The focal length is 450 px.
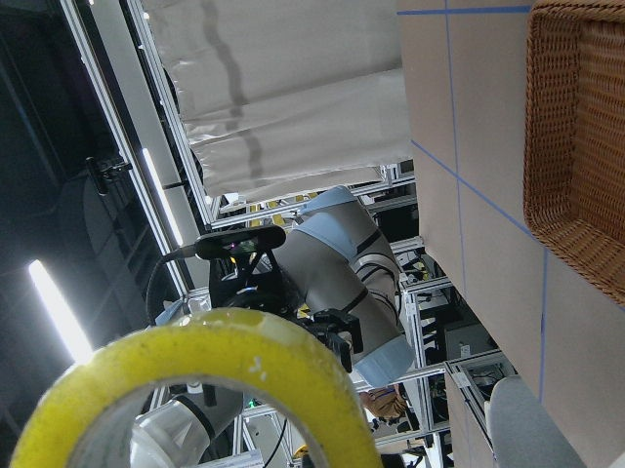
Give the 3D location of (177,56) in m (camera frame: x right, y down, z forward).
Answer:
(-0.582, -0.759, 1.932)

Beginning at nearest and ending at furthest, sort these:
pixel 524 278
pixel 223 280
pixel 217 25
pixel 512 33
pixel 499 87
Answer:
pixel 223 280
pixel 512 33
pixel 499 87
pixel 524 278
pixel 217 25

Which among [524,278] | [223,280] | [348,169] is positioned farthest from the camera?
[348,169]

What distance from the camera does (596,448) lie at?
0.807 meters

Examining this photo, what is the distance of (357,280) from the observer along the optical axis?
55.8cm

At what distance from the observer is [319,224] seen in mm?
566

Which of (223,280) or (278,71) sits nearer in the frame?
(223,280)

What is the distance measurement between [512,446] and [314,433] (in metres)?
1.426

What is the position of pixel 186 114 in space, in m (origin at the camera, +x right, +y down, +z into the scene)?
(-0.576, -0.537, 2.047)

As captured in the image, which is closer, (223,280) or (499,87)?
(223,280)

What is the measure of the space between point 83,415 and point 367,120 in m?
2.071

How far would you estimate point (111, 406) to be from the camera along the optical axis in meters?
0.122

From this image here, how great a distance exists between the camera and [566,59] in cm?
60.5

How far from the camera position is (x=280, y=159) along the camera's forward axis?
2.160 meters

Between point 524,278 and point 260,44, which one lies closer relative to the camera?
point 524,278

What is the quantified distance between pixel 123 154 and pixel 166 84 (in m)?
0.709

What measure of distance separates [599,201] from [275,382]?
663mm

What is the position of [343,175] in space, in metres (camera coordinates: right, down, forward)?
(0.158, -0.299, 2.341)

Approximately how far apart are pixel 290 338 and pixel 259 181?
2103 millimetres

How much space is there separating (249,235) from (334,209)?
0.193 meters

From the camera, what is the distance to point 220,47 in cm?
193.8

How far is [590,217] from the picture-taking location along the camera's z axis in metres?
0.660

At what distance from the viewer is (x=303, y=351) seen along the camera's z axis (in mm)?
126
